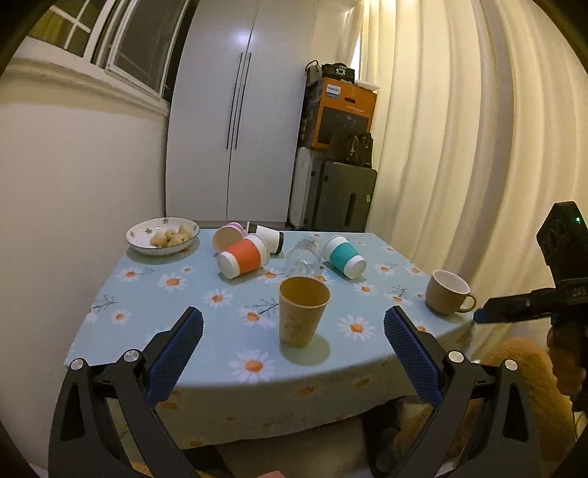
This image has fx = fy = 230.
[request] Lowering the maximum range of a depth filter until one of the brown cup at column 305, row 298 or the teal-sleeved cup at column 340, row 253 is dropped, which goes first?
[reply] The teal-sleeved cup.
[request] In a mirror-image copy of the picture, is the orange-sleeved cup at column 250, row 254 farther left than the teal-sleeved cup at column 340, row 253?
[reply] No.
